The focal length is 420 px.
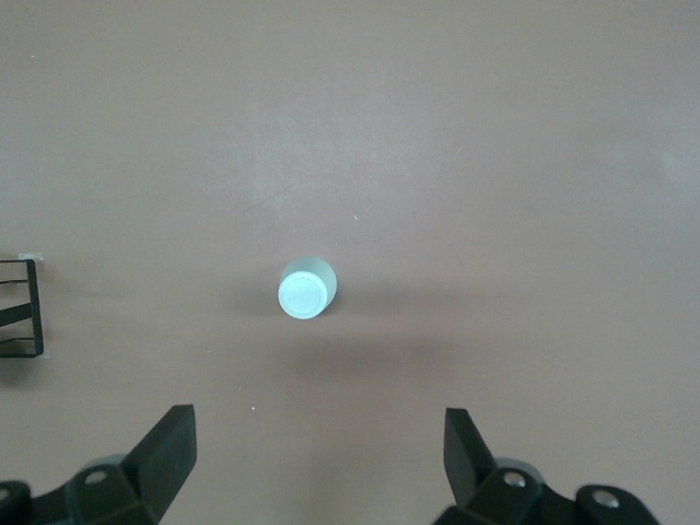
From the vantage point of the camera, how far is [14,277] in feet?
1.818

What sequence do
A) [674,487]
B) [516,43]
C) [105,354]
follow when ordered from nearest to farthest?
[516,43] → [105,354] → [674,487]

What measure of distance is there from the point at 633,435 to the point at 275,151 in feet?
2.097

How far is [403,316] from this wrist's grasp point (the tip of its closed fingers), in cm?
41.7

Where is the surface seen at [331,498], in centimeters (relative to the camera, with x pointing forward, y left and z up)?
(60.5, 3.0, -33.7)

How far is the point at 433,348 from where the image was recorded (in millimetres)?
580

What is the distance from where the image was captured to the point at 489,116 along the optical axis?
0.543 m

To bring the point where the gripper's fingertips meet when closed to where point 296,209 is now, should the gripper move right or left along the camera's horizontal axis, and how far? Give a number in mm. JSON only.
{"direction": "left", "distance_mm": 62}

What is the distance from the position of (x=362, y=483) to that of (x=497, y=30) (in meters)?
0.638

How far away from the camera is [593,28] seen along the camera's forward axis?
531 mm

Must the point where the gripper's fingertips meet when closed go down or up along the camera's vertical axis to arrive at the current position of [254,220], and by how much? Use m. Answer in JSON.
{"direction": "up", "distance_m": 0.117}

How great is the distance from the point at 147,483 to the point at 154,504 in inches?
0.41

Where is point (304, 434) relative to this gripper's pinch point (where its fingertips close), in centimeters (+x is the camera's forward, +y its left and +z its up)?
(42.8, 5.7, -18.0)

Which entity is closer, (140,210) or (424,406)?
(140,210)

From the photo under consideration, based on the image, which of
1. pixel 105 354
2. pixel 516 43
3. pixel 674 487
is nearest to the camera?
pixel 516 43

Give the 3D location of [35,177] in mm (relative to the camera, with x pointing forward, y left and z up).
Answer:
(543, 411, 112)

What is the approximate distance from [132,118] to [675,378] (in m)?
0.815

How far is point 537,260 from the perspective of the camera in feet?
1.861

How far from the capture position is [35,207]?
54.7cm

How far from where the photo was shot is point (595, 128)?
547 millimetres

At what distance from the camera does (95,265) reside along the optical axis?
0.558m

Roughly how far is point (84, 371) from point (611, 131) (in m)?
0.776

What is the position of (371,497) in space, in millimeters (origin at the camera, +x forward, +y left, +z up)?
(606, -27, -336)

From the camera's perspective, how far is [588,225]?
1.845 ft

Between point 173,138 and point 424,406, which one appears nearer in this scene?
point 173,138

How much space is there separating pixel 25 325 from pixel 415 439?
1.811 ft

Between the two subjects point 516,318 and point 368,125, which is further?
point 516,318
